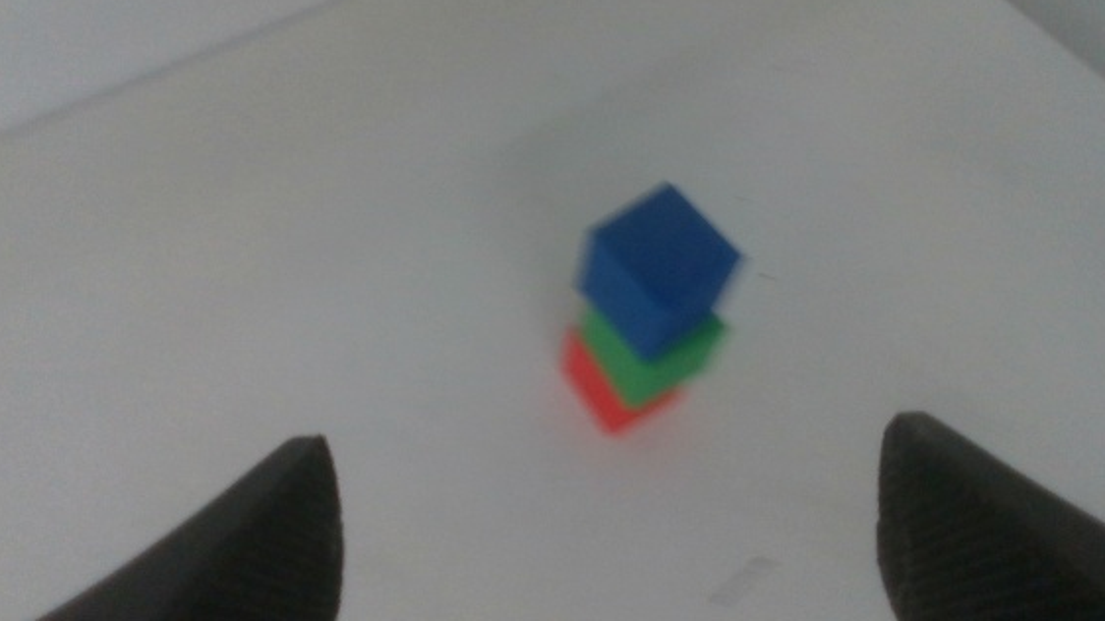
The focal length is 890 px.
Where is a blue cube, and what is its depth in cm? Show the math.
Location: (661, 260)
Opposite edges: (607, 219), (704, 320)
Span in the image = sqrt((704 - 607)^2 + (320 - 219)^2) = 140 px
True span ≈ 6.6 cm
Depth = focal length * true span / span in the image = 890 * 6.6 / 140 = 42.0 cm
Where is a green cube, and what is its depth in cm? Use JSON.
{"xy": [645, 378], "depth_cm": 43.0}
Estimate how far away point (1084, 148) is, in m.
0.666
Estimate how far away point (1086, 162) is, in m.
0.659
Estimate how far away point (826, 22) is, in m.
0.708
